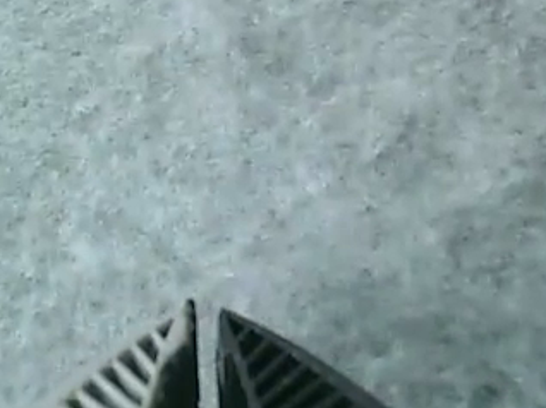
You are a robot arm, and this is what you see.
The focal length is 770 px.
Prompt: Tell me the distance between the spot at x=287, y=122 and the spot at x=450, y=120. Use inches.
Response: About 1.6 in, straight-line.

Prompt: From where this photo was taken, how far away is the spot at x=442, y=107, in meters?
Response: About 0.193 m from the camera.

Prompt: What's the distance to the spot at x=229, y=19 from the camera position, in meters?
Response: Roughly 0.218 m from the viewpoint.

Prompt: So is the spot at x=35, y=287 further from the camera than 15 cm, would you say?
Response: yes

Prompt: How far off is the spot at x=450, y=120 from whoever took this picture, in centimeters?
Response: Looks like 19.1 cm.

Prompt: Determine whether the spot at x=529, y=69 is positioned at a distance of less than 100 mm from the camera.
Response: no

